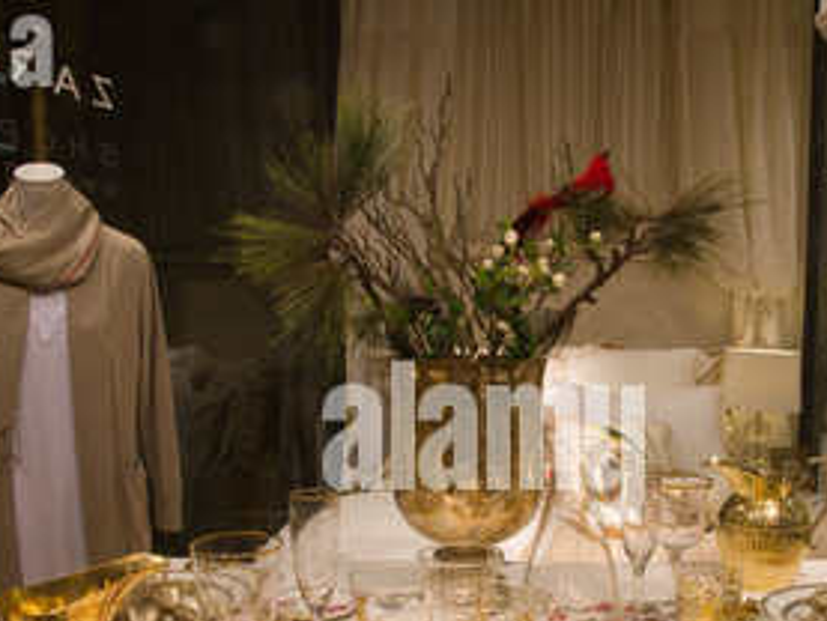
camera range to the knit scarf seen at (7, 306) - 2.47 meters
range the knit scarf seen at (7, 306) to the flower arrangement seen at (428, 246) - 1.18 meters
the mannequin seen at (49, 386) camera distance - 2.53 meters
